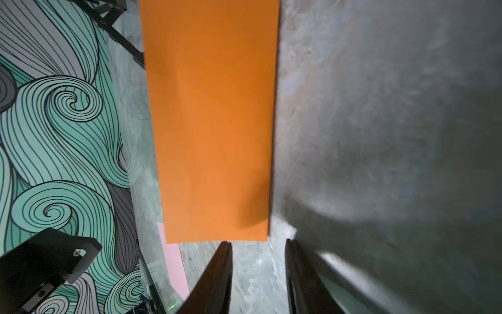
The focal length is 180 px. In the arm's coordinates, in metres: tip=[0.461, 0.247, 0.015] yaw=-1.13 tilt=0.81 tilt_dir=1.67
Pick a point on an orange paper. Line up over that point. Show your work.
Orange paper: pixel (210, 45)
Spot straight below the gripper: (273, 242)
Error right in the picture ≈ -0.027 m
Error up in the picture ≈ 0.101 m
Picture right, in the arm's axes = (cos(yaw), sin(yaw)) = (cos(-1.13), sin(-1.13)) = (0.427, -0.904)
Picture up, in the arm's axes = (-sin(yaw), cos(yaw)) = (0.904, 0.427)
Move = error right × picture right + error up × picture up = -0.027 × (0.427, -0.904) + 0.101 × (0.904, 0.427) = (0.080, 0.068) m
Target = tip + move = (0.461, 0.247) + (0.080, 0.068) = (0.541, 0.315) m
Distance to move = √(0.080² + 0.068²) = 0.105 m
Already lined up (within 0.02 m)? 0.105 ≥ 0.02, so no
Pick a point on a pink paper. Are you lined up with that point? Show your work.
Pink paper: pixel (178, 281)
Spot straight below the gripper: (273, 242)
Error right in the picture ≈ -0.200 m
Error up in the picture ≈ -0.181 m
Picture right, in the arm's axes = (cos(yaw), sin(yaw)) = (cos(-1.13), sin(-1.13)) = (0.427, -0.904)
Picture up, in the arm's axes = (-sin(yaw), cos(yaw)) = (0.904, 0.427)
Move = error right × picture right + error up × picture up = -0.200 × (0.427, -0.904) + (-0.181) × (0.904, 0.427) = (-0.249, 0.104) m
Target = tip + move = (0.461, 0.247) + (-0.249, 0.104) = (0.212, 0.351) m
Distance to move = √((-0.249)² + 0.104²) = 0.270 m
Lined up (within 0.02 m)? 0.270 ≥ 0.02, so no
